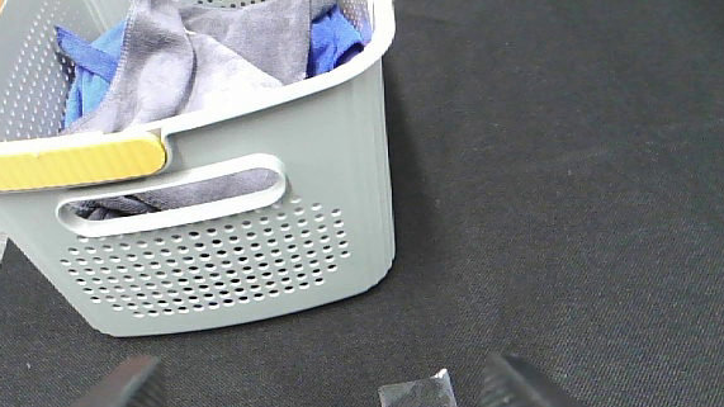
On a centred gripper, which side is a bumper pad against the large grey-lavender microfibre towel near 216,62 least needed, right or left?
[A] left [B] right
[B] right
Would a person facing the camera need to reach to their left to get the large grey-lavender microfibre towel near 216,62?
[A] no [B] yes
[A] no
